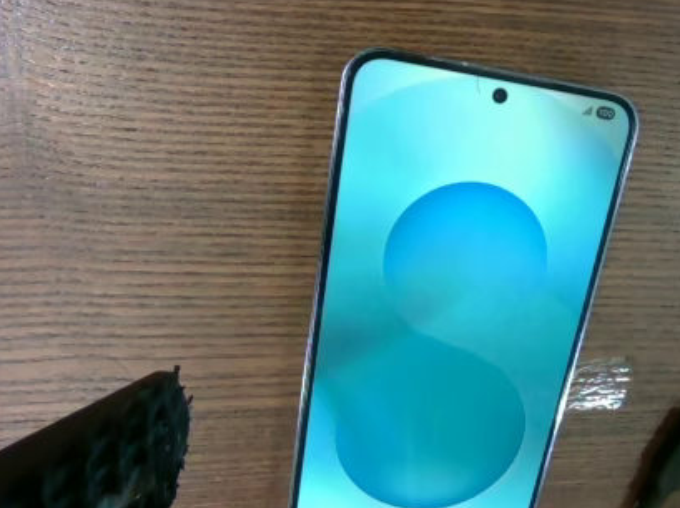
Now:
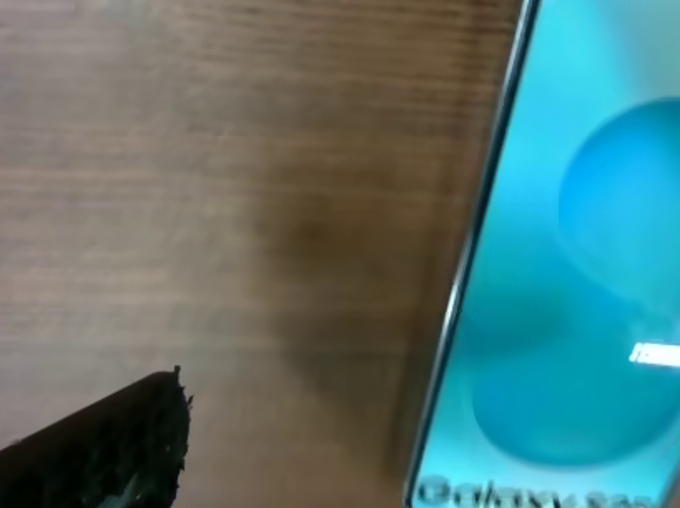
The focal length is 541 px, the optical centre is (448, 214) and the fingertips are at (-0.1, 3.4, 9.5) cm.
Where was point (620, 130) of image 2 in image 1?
[427, 207]
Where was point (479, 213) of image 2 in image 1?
[322, 273]
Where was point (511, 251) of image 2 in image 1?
[350, 307]
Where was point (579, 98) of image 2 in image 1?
[392, 185]
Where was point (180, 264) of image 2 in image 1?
[70, 337]
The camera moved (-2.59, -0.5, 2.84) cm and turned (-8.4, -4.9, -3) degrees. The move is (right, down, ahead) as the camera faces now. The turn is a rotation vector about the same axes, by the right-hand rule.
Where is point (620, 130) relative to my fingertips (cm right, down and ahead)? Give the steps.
In image 1: (427, 207)
Lens distortion: small
Without the rotation = (427, 207) rotated by (8.4, 4.9, 3) degrees = (476, 127)
Disparity in x = 476 - 620 = -144 px
Pixels from centre = 476 - 448 = 28 px
Depth = (focal length × move right - pixels from centre × move ahead) / disparity = (541 × (-2.59) - 28 × 2.84) / (-144) = (-1401.19 - 79.52) / (-144) = -1480.71 / (-144) = 10.3 cm
Right of the camera = (x - centre x) × depth / focal length = (620 - 448) × 10.3 / 541 = 3.3 cm
Down from the camera = (y - centre y) × depth / focal length = (130 - 214) × 10.3 / 541 = -1.6 cm
From the fingertips = (right, down, depth) - fingertips = (3.3, -1.6, 10.3) - (-0.1, 3.4, 9.5) = (3.4, -5.0, 0.8) cm
Between the fingers? no
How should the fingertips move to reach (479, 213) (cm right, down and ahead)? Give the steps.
In image 1: (322, 273)
Lens distortion: small
Without the rotation = (322, 273) rotated by (8.4, 4.9, 3) degrees = (370, 188)
Disparity in x = 370 - 479 = -109 px
Pixels from centre = 370 - 448 = -78 px
Depth = (focal length × move right - pixels from centre × move ahead) / disparity = (541 × (-2.59) - (-78) × 2.84) / (-109) = (-1401.19 - (-221.52)) / (-109) = -1179.67 / (-109) = 10.8 cm
Right of the camera = (x - centre x) × depth / focal length = (479 - 448) × 10.8 / 541 = 0.6 cm
Down from the camera = (y - centre y) × depth / focal length = (213 - 214) × 10.8 / 541 = 0.0 cm
From the fingertips = (right, down, depth) - fingertips = (0.6, 0.0, 10.8) - (-0.1, 3.4, 9.5) = (0.7, -3.4, 1.3) cm
Between the fingers? no
